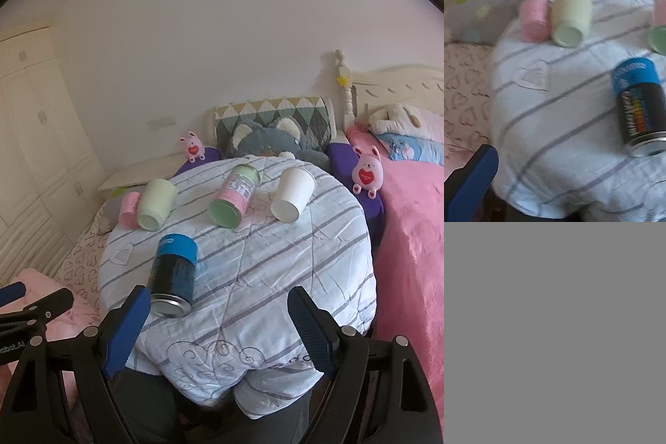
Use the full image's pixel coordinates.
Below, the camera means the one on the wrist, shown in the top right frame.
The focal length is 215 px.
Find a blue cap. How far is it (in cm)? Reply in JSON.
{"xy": [635, 72], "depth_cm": 25.5}
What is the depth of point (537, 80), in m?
0.328
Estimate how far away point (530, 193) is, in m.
0.320
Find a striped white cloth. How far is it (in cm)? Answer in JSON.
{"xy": [555, 120], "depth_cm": 28.4}
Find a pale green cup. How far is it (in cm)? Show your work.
Position in the image: (571, 17)
Edge pixels: (549, 16), (592, 16)
Size in the image = 592 − 549 = 43 px
True size ≈ 7.4 cm
Depth = focal length × true size / size in the image = 215 × 7.4 / 43 = 37.0 cm
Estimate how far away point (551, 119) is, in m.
0.285
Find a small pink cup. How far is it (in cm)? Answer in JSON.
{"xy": [533, 23], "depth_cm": 35.6}
